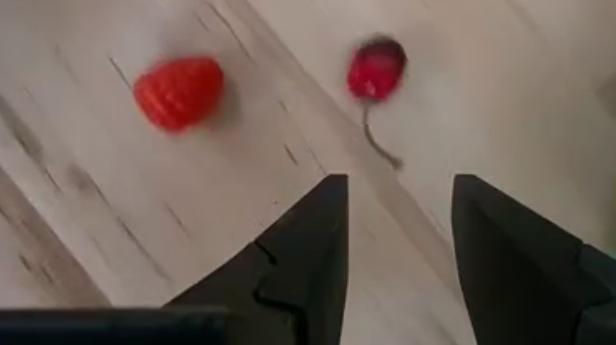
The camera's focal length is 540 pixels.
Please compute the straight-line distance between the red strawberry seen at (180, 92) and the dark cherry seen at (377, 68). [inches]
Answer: 2.5in.
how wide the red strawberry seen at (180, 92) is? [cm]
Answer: 2.8cm.
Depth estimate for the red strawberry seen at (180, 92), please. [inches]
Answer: 6.4in.
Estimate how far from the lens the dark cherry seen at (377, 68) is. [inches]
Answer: 7.1in.
